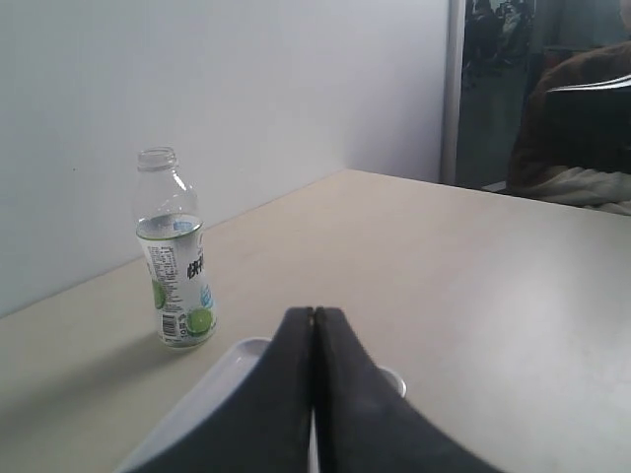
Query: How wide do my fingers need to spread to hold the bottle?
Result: 2.3 inches
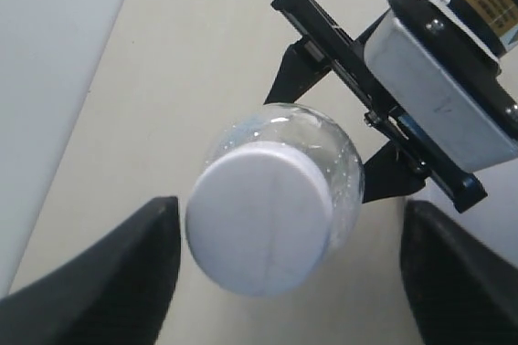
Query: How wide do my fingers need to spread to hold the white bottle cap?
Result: 1.4 inches
